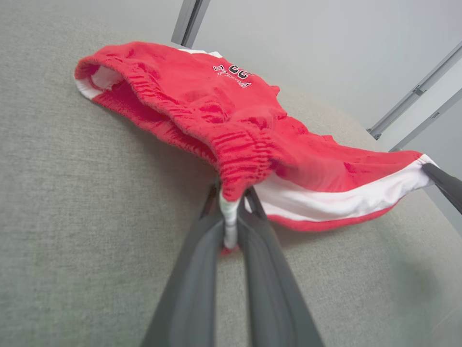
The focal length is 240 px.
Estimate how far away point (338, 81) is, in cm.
90.9
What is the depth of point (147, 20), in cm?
59.1
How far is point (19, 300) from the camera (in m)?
0.100
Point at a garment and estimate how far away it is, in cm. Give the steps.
Position in the image: (346, 187)
Edge pixels: (74, 78), (365, 220)
Apparent size = √((365 − 74)² + (220 − 78)²) = 324 px
Actual size ≈ 27.3 cm
Distance = focal length × actual size ÷ apparent size = 240 × 27.3 ÷ 324 = 20.2 cm
